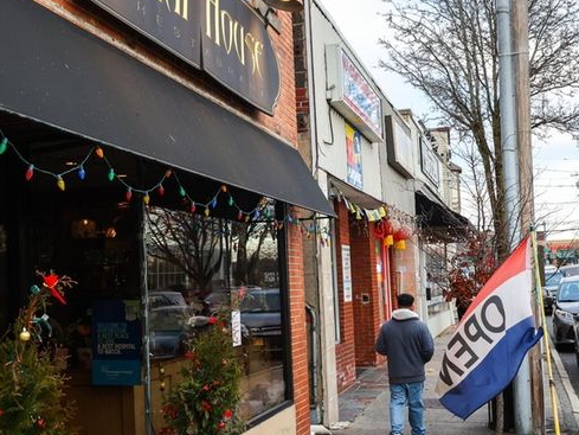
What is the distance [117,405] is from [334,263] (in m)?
6.18

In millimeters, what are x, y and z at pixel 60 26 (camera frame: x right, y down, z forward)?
(-1298, -1083, 4243)

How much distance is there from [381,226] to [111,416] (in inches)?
337

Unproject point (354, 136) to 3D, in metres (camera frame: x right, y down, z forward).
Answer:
(1.06, -1.31, 12.18)

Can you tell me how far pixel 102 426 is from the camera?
7.00m

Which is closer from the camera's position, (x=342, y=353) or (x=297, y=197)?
(x=297, y=197)

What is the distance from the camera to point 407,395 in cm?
869

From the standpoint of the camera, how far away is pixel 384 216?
45.8 feet

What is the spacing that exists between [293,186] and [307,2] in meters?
3.48

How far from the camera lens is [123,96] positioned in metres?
4.52

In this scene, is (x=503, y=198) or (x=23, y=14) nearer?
(x=23, y=14)

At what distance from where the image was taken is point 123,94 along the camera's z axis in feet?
14.9

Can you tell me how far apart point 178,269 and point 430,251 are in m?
5.54

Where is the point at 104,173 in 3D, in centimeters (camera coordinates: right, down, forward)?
(-175, -42, 712)

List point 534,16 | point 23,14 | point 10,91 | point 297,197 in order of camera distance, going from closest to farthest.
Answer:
point 10,91
point 23,14
point 297,197
point 534,16

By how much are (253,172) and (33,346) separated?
307 centimetres

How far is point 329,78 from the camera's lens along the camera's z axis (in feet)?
34.9

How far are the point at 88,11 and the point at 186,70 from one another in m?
1.48

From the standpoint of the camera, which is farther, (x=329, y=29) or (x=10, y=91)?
(x=329, y=29)

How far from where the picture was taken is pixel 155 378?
6141mm

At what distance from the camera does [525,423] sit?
840 centimetres

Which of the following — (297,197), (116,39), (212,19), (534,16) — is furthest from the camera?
(534,16)

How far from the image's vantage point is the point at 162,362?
245 inches
